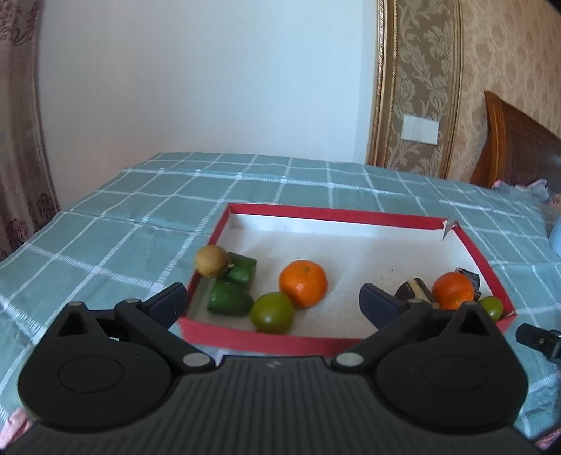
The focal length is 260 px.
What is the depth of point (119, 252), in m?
0.28
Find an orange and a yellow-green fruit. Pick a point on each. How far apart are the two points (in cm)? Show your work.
Orange: pixel (302, 280), depth: about 21.4 cm
Yellow-green fruit: pixel (211, 259), depth: about 20.7 cm
Difference in the image plane: about 7.7 cm
Depth difference = 21.4 - 20.7 = 0.7 cm
Total distance = sqrt(difference in the image plane^2 + depth difference^2) = sqrt(7.7^2 + 0.7^2) = 7.7 cm
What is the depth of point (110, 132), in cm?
74.3
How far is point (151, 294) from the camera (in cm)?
23.3
